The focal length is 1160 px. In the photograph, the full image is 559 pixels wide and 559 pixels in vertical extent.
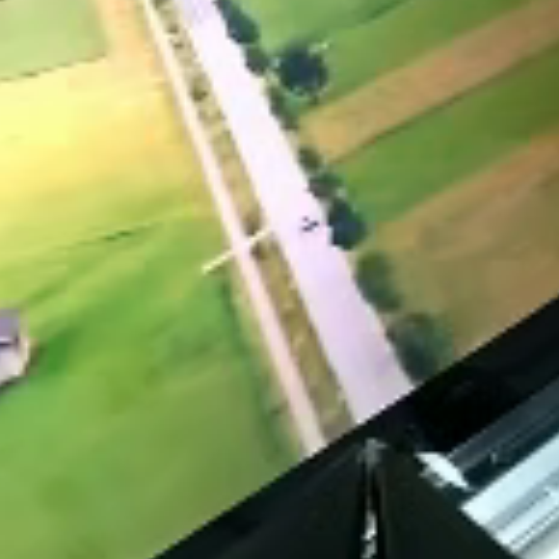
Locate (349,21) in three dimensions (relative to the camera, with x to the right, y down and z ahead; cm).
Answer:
(3.0, -11.2, 50.6)

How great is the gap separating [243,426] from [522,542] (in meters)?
0.196

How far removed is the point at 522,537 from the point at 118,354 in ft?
0.844

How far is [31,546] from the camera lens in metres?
0.442

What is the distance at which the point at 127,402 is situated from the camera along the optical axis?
18.07 inches

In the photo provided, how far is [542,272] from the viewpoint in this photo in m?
0.559

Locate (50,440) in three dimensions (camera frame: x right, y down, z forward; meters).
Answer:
(-0.087, 0.062, 0.445)

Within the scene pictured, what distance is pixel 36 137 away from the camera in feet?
1.456

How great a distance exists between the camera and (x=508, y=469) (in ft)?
1.970

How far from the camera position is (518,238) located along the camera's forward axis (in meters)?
0.551

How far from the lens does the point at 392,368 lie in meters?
0.518

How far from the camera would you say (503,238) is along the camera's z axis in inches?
21.53

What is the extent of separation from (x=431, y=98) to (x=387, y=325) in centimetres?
10.5

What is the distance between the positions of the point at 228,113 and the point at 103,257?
0.264 ft

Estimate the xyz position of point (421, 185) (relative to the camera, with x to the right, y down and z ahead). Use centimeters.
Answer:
(6.4, -4.3, 52.4)

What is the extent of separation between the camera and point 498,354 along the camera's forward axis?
0.599 metres

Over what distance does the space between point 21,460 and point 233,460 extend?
88 millimetres

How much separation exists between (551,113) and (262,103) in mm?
156
